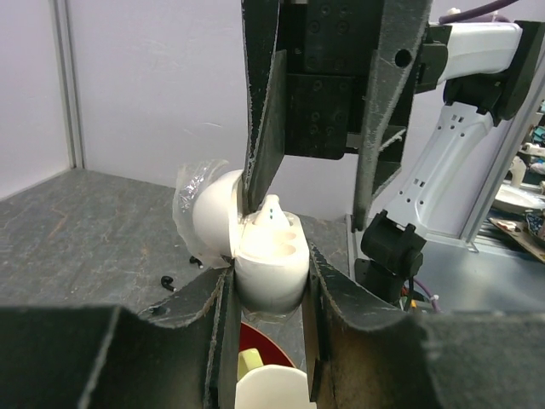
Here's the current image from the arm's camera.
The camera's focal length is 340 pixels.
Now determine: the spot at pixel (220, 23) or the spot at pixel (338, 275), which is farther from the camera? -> spot at pixel (220, 23)
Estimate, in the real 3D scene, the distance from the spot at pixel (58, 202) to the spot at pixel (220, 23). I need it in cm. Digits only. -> 50.8
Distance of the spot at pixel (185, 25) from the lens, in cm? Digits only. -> 71.7
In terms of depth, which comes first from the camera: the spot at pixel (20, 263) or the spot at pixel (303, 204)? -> spot at pixel (20, 263)
